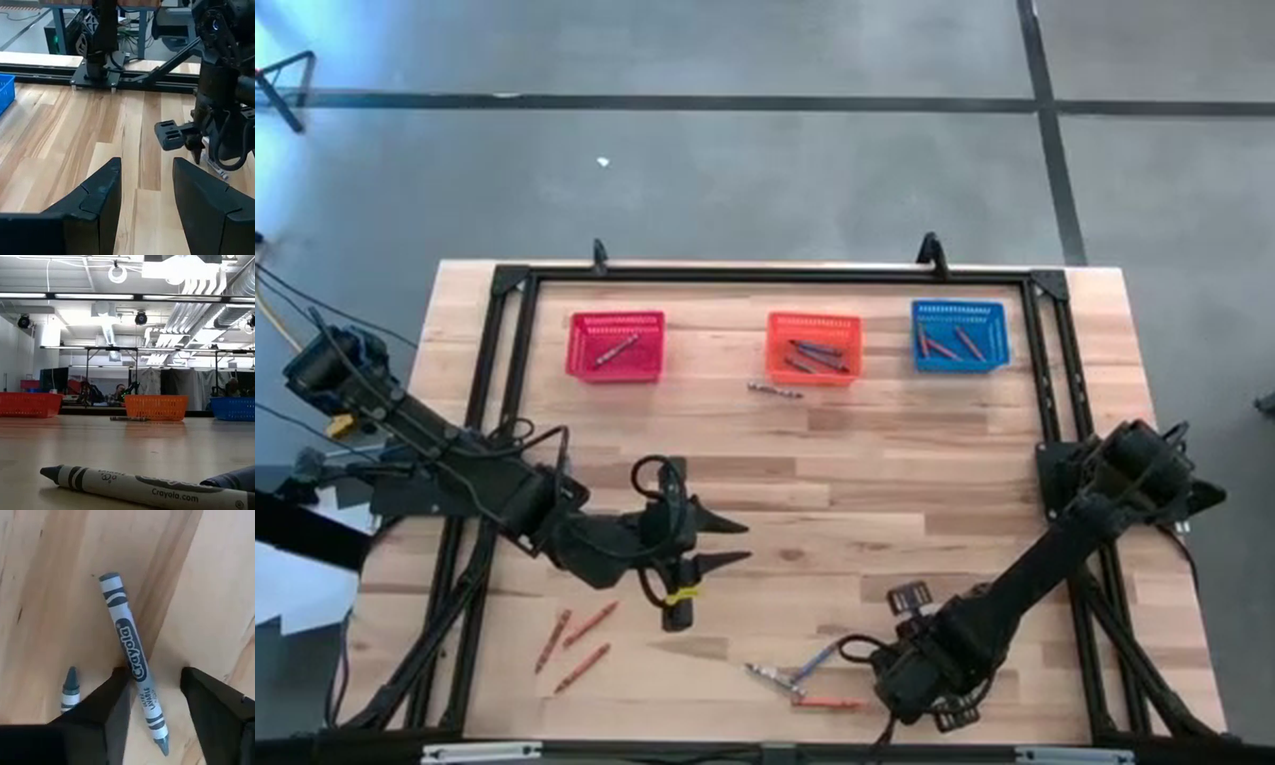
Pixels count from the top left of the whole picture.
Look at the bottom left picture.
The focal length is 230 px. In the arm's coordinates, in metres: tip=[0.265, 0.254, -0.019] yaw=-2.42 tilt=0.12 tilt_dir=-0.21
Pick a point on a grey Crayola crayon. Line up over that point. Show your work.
Grey Crayola crayon: at (133, 666)
Going straight down, the gripper lands at: (163, 676)
Offset right in the picture ≈ -0.012 m
Offset up in the picture ≈ 0.012 m
Picture right, in the arm's axes = (cos(yaw), sin(yaw)) = (cos(-2.42), sin(-2.42)) = (-0.751, -0.661)
Picture up, in the arm's axes = (-sin(yaw), cos(yaw)) = (0.661, -0.751)
Move = offset right · picture right + offset up · picture up = -0.012 · (-0.751, -0.661) + 0.012 · (0.661, -0.751) = (0.017, -0.001) m
New position = tip + move = (0.265, 0.254) + (0.017, -0.001) = (0.282, 0.253) m
Length of the move = √(0.017² + (-0.001)²) = 0.017 m
Lined up to begin with (within 0.02 m)? 0.017 < 0.02, so yes
